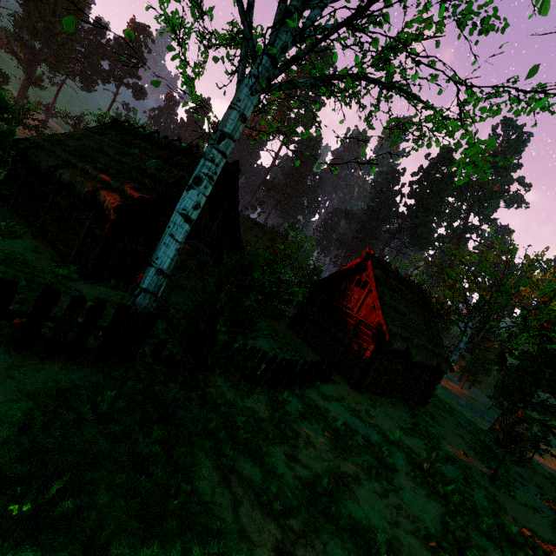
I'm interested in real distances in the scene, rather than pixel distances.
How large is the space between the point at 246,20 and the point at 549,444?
3786 centimetres

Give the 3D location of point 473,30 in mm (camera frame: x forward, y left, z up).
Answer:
(5406, -3793, 4806)

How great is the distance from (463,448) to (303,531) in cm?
1514

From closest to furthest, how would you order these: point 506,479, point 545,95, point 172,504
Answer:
point 172,504 → point 545,95 → point 506,479

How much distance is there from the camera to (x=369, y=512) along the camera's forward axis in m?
7.00

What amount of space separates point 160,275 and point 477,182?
6650cm

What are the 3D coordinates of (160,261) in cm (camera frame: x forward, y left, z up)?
(670, 284, 41)

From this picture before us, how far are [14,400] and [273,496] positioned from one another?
4.58m

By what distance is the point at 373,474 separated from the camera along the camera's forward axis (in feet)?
27.9

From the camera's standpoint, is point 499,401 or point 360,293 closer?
point 360,293

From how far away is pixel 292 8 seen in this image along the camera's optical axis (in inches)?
248

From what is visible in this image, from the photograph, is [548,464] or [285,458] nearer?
[285,458]

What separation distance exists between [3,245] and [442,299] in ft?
79.0

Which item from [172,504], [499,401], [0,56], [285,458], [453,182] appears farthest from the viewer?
[0,56]

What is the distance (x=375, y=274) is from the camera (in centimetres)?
1800

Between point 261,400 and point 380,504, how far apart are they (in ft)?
14.0

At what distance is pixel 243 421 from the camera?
22.3ft

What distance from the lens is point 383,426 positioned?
507 inches

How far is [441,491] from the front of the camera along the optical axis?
9.42 metres

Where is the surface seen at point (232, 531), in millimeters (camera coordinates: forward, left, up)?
(4102, 673, -3736)

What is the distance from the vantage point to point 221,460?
520cm

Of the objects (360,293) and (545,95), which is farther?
(360,293)

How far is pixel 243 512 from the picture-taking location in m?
4.57
